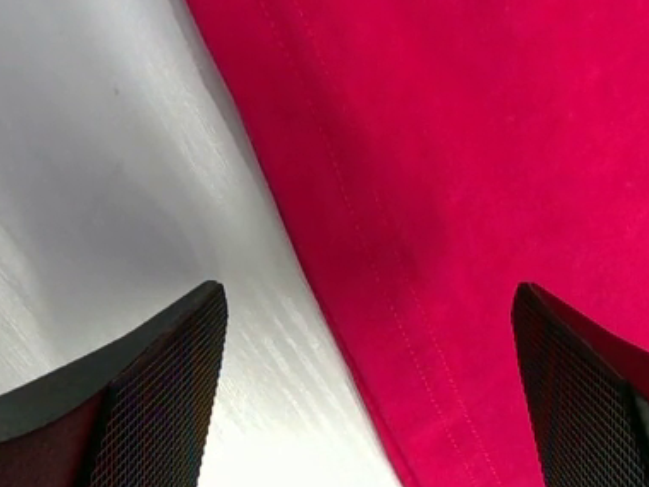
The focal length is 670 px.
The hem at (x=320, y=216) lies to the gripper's left.
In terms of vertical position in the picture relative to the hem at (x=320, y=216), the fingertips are further down.
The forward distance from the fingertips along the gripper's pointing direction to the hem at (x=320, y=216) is 2.1cm.
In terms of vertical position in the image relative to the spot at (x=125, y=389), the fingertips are further up.
